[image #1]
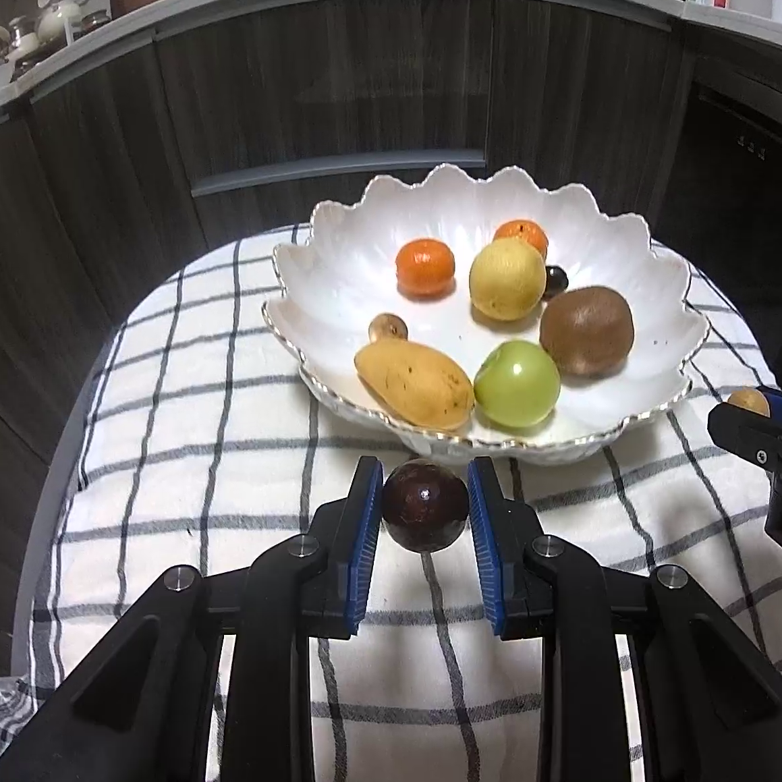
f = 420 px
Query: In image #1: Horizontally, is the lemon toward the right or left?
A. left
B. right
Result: B.
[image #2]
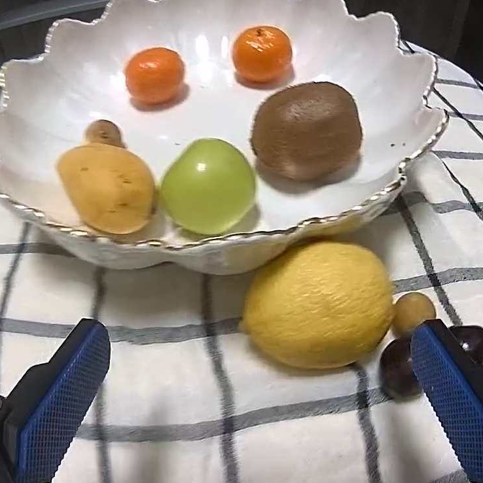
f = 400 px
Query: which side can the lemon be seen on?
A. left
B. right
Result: B.
